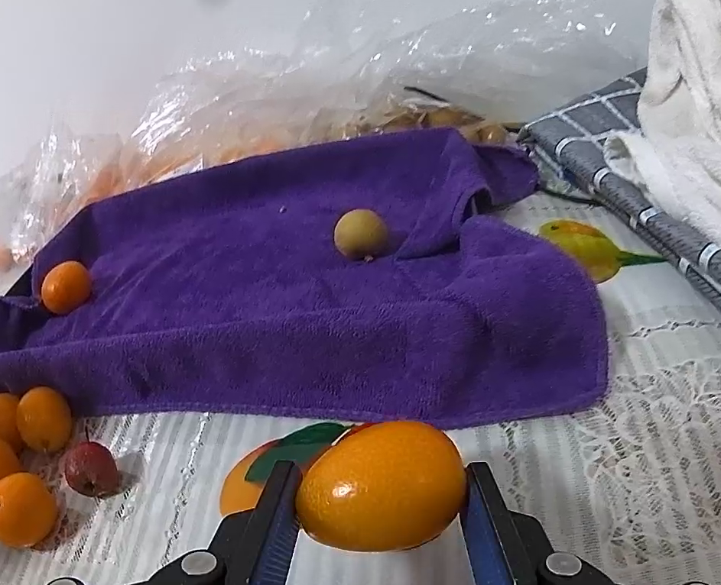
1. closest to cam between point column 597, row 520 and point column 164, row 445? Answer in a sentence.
Point column 597, row 520 is nearer.
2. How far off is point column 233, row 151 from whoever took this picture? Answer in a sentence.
The depth is 0.381 m.
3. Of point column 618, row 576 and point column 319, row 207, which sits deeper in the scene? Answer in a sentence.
Point column 319, row 207 is more distant.
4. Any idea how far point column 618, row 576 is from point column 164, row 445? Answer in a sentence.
My estimate is 0.178 m.
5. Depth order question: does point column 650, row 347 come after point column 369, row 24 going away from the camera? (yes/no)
No.
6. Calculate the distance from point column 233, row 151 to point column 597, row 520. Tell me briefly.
approx 0.371 m
